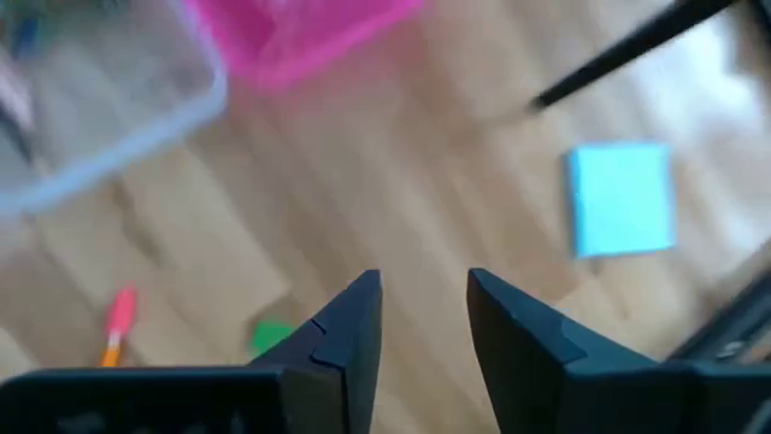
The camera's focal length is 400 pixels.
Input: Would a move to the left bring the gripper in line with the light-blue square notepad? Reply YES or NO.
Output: NO
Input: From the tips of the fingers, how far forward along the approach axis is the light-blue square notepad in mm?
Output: approximately 183 mm
